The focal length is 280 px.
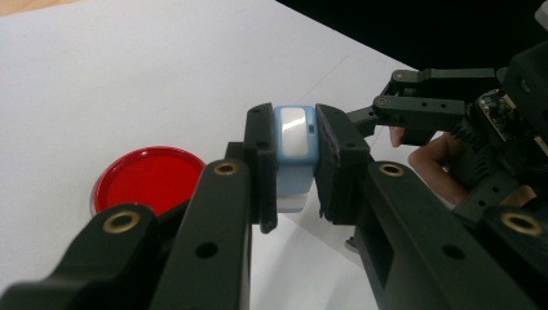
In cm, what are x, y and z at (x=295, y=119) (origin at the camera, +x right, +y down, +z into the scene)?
(0.9, -1.3, 10.6)

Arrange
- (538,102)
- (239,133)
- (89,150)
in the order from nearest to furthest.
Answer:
(538,102) → (89,150) → (239,133)

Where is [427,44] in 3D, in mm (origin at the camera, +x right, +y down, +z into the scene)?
(320, -228, 576)

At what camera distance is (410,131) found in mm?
177

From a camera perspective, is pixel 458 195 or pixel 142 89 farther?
pixel 142 89

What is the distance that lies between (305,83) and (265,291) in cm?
25.1

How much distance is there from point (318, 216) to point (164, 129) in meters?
0.151

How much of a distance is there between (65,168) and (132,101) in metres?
0.087

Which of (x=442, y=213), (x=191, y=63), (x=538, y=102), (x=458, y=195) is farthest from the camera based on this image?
(x=191, y=63)

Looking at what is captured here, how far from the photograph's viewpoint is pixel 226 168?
0.082m

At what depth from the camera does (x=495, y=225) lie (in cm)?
6.1

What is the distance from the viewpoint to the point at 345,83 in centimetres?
36.8

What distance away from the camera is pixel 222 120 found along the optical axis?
27.0 cm

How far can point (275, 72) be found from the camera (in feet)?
1.147

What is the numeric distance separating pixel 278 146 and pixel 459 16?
2.014ft

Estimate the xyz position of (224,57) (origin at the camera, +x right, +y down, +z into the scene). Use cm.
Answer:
(-6.0, -12.1, 34.8)

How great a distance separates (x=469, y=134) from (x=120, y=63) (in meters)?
0.316

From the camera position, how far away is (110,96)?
0.258 meters

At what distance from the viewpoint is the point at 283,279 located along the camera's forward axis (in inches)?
7.12

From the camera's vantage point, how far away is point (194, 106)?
27.4 centimetres

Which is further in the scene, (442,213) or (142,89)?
(142,89)

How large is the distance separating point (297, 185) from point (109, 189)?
136 millimetres

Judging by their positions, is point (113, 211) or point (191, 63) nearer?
point (113, 211)
